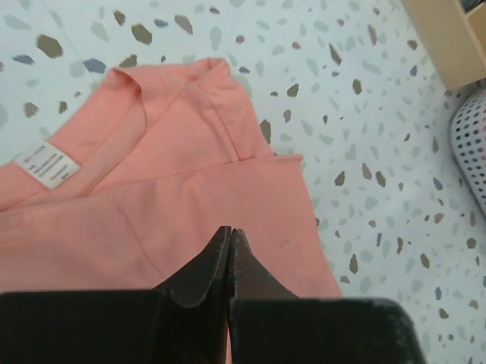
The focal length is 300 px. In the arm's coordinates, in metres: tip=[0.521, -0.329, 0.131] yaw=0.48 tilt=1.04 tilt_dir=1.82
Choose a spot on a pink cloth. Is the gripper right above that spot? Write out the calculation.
Pink cloth: pixel (178, 162)
Going straight down, the gripper lands at: (187, 232)
Offset right in the image ≈ -0.011 m
Offset up in the image ≈ 0.059 m
Image right, in the arm's axes = (cos(yaw), sin(yaw)) = (cos(0.48), sin(0.48)) = (0.887, 0.462)
Image up, in the arm's axes = (-sin(yaw), cos(yaw)) = (-0.462, 0.887)
Move = offset right × image right + offset up × image up = -0.011 × (0.887, 0.462) + 0.059 × (-0.462, 0.887) = (-0.037, 0.047) m
New position = tip + move = (0.521, -0.329) + (-0.037, 0.047) = (0.484, -0.282) m
Distance to move = √((-0.037)² + 0.047²) = 0.060 m
Lined up (within 0.02 m)? 0.060 ≥ 0.02, so no
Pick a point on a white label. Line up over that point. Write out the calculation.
White label: pixel (42, 161)
Going straight down, the gripper lands at: (187, 232)
Offset right in the image ≈ -0.109 m
Offset up in the image ≈ 0.051 m
Image right, in the arm's axes = (cos(yaw), sin(yaw)) = (cos(0.48), sin(0.48)) = (0.887, 0.462)
Image up, in the arm's axes = (-sin(yaw), cos(yaw)) = (-0.462, 0.887)
Move = offset right × image right + offset up × image up = -0.109 × (0.887, 0.462) + 0.051 × (-0.462, 0.887) = (-0.120, -0.005) m
New position = tip + move = (0.521, -0.329) + (-0.120, -0.005) = (0.401, -0.334) m
Distance to move = √((-0.120)² + (-0.005)²) = 0.120 m
Lined up to begin with (within 0.02 m)? 0.120 ≥ 0.02, so no
